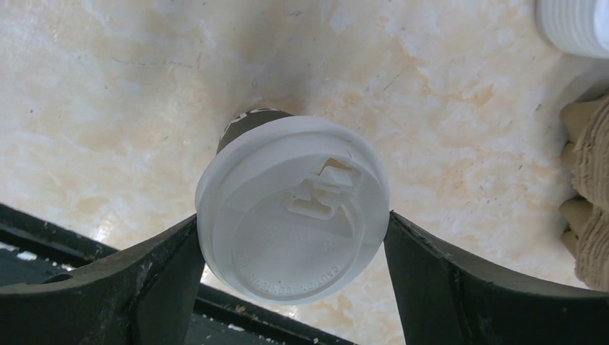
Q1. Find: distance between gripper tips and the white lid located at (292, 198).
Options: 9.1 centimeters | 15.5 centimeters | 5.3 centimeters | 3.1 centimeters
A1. 3.1 centimeters

